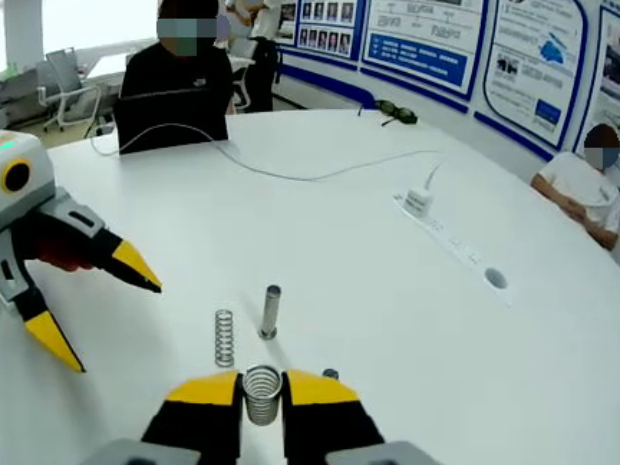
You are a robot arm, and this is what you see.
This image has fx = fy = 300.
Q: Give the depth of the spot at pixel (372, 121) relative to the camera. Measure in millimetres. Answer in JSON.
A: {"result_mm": 885}
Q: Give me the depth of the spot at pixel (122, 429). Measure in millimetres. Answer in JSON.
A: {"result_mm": 155}
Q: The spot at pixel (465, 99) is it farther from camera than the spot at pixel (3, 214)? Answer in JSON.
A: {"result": true}
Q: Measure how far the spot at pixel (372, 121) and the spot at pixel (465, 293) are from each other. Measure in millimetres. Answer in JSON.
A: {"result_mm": 687}
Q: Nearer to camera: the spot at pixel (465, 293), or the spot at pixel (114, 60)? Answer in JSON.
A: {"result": "spot at pixel (465, 293)"}
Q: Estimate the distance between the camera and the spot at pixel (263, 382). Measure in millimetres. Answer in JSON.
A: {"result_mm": 115}
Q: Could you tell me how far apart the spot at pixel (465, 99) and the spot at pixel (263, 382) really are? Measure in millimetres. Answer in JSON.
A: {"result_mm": 2354}
